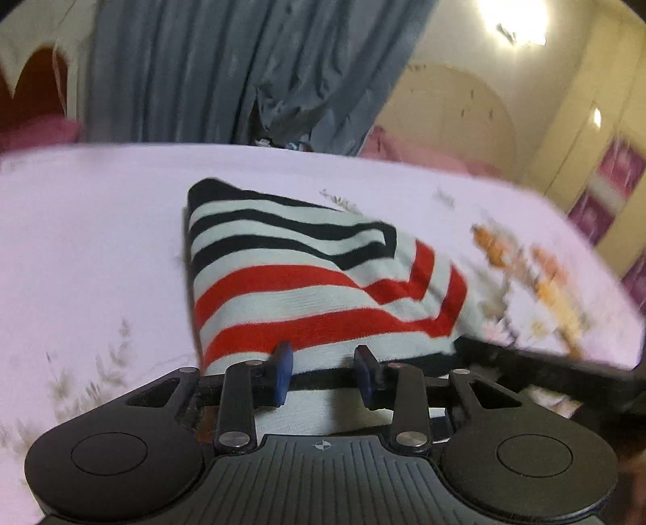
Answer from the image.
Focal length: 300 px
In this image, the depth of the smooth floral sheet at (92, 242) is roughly 21.3 cm.
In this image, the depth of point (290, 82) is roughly 114.5 cm.
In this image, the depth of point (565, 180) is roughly 185.9 cm.
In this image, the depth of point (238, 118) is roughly 121.0 cm.
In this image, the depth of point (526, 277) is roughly 42.6 cm.
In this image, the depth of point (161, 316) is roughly 19.8 cm.
